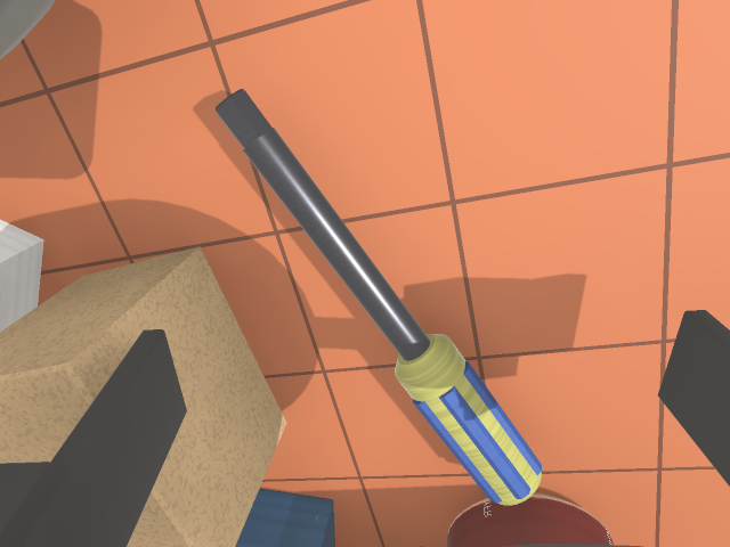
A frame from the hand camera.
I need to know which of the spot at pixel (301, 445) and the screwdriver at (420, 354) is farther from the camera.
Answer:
The spot at pixel (301, 445).
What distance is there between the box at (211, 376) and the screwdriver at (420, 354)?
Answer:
Approx. 54 millimeters.
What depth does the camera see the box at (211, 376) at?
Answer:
Approx. 124 millimeters.
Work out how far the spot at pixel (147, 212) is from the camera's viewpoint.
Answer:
Approx. 129 millimeters.
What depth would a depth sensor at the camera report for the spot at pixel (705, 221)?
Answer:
Approx. 107 millimeters.
